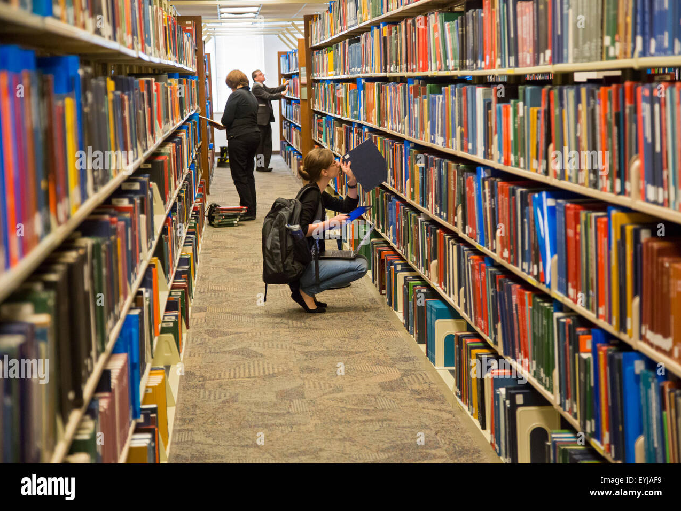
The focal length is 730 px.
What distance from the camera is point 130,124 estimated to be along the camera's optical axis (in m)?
2.67

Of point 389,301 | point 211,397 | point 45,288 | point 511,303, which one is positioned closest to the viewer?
point 45,288

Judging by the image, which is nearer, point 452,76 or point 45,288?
point 45,288

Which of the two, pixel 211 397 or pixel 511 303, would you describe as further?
pixel 211 397

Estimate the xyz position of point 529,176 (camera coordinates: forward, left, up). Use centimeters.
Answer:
(258, -67, 28)

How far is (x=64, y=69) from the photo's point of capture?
63.6 inches

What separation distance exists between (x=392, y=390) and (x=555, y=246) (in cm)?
149

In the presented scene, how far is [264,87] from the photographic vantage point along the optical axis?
12.3 metres

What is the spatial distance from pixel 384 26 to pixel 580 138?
3441mm

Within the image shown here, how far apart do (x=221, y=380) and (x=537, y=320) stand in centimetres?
183

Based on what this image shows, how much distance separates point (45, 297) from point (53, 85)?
48 centimetres

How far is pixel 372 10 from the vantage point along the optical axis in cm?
563

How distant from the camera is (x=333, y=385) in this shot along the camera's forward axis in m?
3.72

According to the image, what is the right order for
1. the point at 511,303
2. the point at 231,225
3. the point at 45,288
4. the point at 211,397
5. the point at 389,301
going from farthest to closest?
1. the point at 231,225
2. the point at 389,301
3. the point at 211,397
4. the point at 511,303
5. the point at 45,288

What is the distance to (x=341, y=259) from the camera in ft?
16.2

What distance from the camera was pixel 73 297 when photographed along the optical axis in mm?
1577

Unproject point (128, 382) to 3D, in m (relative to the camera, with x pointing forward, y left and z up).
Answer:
(2.30, 0.67, -0.40)

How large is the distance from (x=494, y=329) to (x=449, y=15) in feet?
5.40

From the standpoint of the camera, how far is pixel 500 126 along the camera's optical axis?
115 inches

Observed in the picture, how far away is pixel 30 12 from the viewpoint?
135cm

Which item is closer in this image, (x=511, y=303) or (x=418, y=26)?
(x=511, y=303)

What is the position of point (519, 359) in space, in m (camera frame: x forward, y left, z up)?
(2.81, -0.69, -0.40)

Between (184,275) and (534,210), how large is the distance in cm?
288
